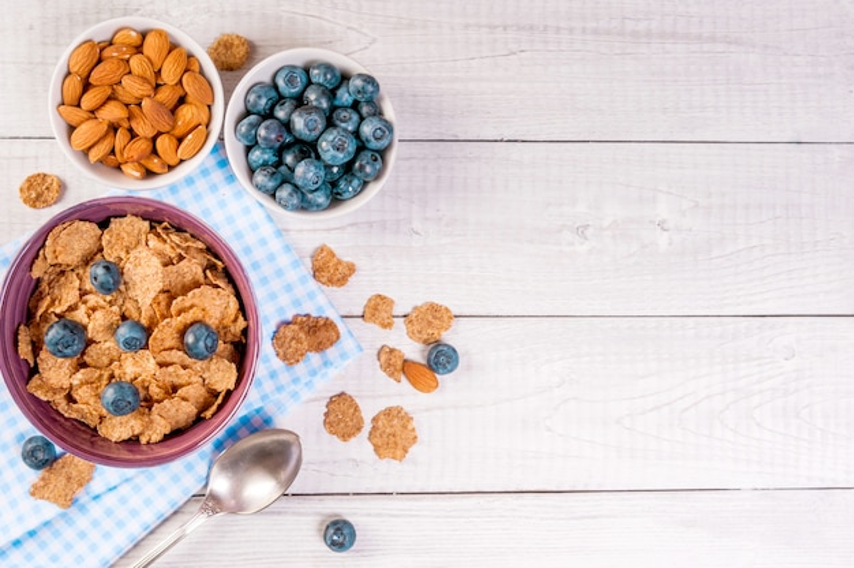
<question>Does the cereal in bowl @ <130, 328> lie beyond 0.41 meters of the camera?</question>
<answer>yes</answer>
